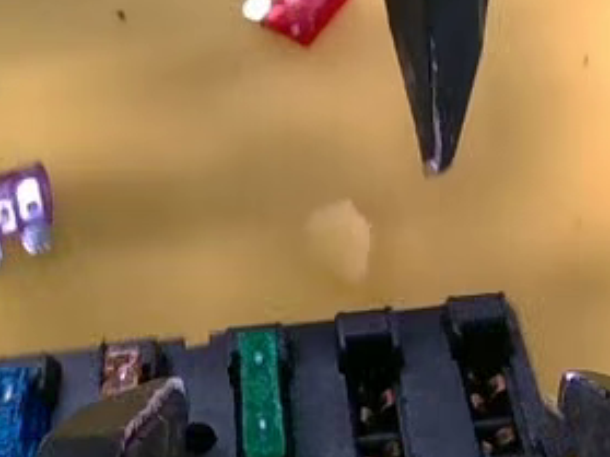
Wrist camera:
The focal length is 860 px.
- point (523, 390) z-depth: 4.5 in
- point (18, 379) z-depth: 4.5 in
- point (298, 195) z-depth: 6.6 in
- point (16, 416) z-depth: 4.4 in
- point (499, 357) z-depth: 4.7 in
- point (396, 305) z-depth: 6.0 in
